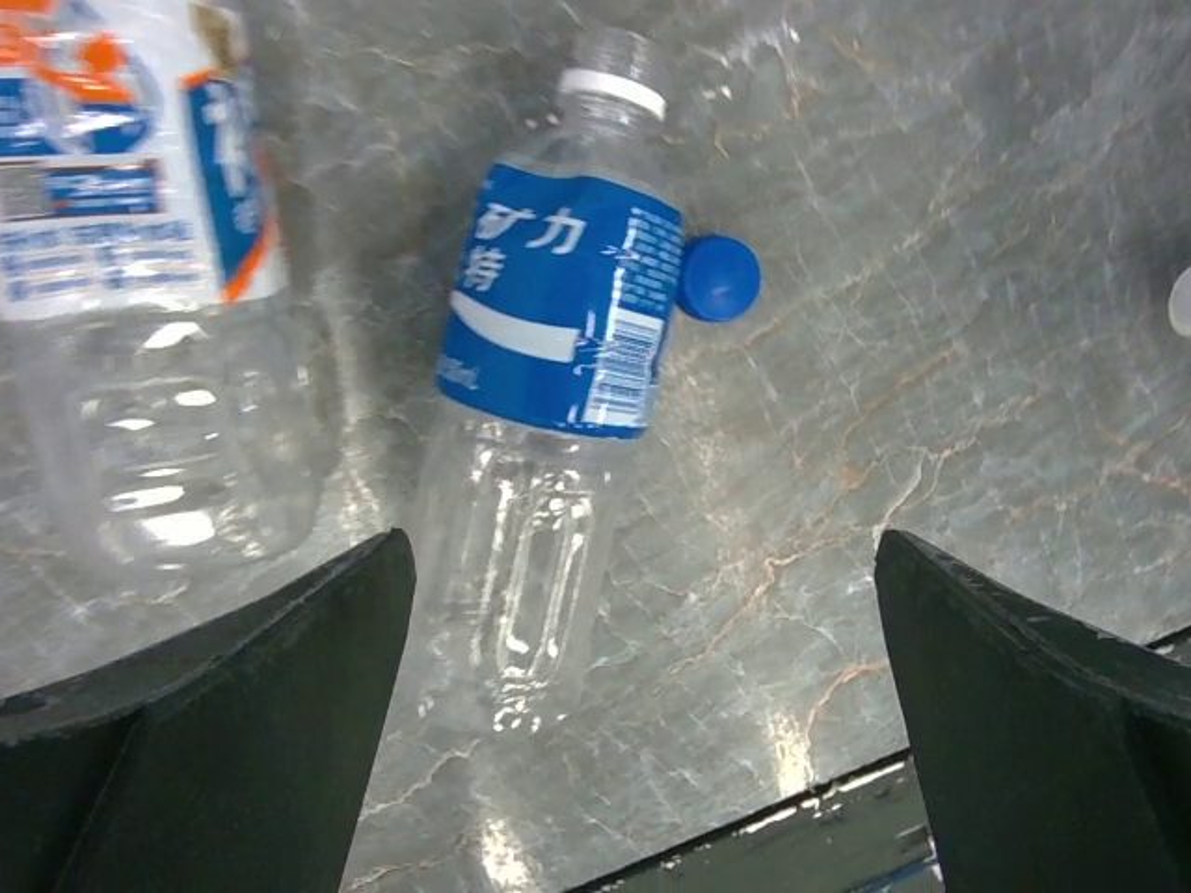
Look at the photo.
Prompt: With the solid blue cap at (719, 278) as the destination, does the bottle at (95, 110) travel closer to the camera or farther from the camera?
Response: farther

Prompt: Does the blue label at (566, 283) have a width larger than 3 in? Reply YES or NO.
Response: NO

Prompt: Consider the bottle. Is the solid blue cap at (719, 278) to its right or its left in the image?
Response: right

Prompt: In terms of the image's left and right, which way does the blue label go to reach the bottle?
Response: left

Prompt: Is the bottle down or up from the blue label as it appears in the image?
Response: up

